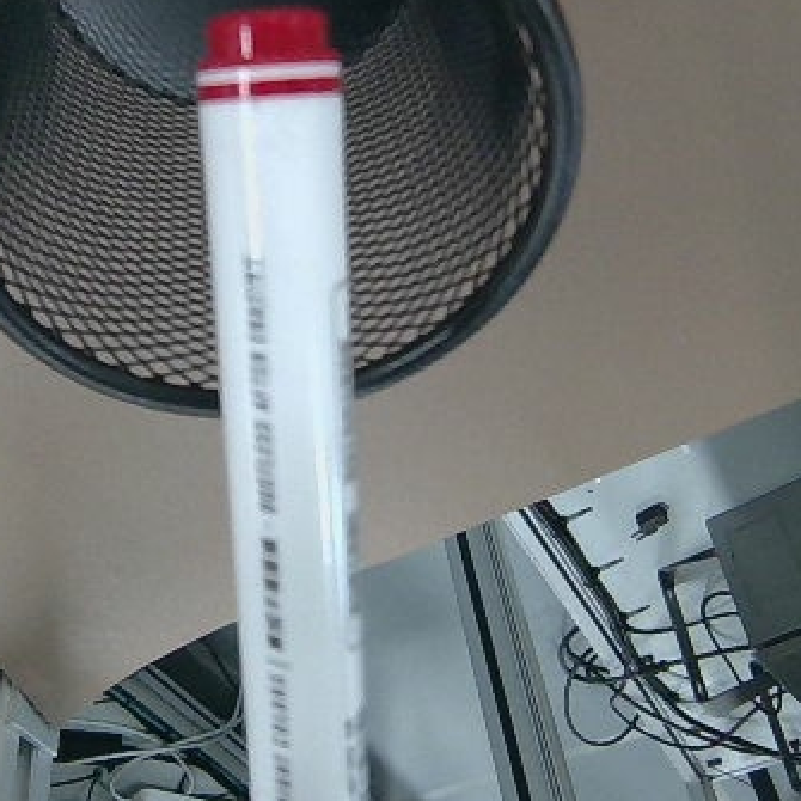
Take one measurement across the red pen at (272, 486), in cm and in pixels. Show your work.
Physical size ≈ 1.2 cm
Opposite edges: (228, 489), (350, 482)
Apparent size = √((350 - 228)² + (489 - 482)²) = 122 px
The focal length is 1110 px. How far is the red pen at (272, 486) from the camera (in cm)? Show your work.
Distance = focal length · physical size / apparent size = 1110 · 1.2 / 122 = 10.9 cm
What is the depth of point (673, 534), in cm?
158.3
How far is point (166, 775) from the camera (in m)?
1.954
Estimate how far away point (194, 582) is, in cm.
38.2
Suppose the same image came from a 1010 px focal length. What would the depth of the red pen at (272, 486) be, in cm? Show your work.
Distance = focal length · physical size / apparent size = 1010 · 1.2 / 122 = 9.9 cm
